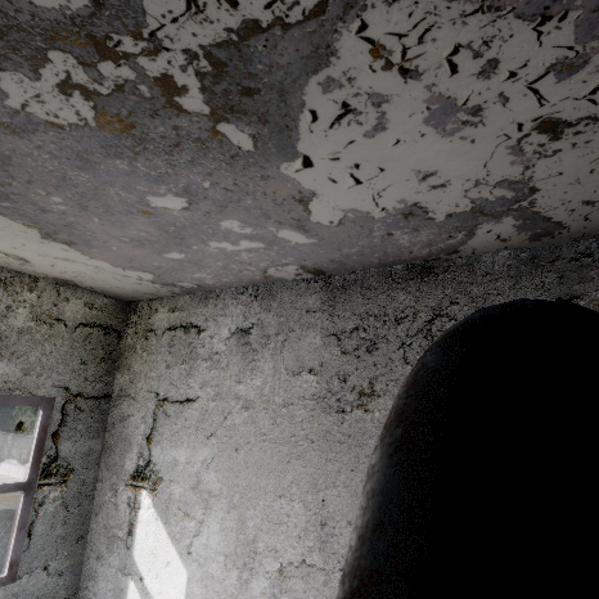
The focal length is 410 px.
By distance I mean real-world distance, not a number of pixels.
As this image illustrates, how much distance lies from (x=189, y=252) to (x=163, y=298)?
2.54 meters

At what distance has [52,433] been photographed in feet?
21.2

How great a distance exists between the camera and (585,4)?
1783mm

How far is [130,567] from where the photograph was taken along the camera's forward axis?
6.24 meters

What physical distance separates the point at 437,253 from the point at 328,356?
1871 millimetres

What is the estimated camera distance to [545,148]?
2.79 meters

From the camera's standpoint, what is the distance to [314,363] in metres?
5.48

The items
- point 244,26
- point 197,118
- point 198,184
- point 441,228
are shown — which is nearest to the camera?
point 244,26

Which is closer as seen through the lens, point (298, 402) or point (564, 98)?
point (564, 98)

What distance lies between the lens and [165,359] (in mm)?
6922

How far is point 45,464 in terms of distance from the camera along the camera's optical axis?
6343mm

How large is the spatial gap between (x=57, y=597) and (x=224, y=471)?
3.41 m

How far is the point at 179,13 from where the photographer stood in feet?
6.20

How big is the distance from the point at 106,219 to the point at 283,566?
14.7ft

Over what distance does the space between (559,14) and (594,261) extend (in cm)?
304

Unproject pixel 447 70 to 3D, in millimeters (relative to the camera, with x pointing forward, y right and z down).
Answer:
(2164, 796, -1236)

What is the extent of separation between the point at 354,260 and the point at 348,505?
2.85 metres

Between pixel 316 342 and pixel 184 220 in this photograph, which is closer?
pixel 184 220

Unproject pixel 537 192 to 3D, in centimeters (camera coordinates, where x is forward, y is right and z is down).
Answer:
(335, 194, -88)

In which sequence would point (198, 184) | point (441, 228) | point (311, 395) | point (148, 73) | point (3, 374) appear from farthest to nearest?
point (3, 374) → point (311, 395) → point (441, 228) → point (198, 184) → point (148, 73)

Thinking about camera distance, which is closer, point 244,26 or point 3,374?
point 244,26

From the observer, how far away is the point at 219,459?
5.89 meters

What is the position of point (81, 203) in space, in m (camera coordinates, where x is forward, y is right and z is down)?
(3.89, -2.10, -0.93)
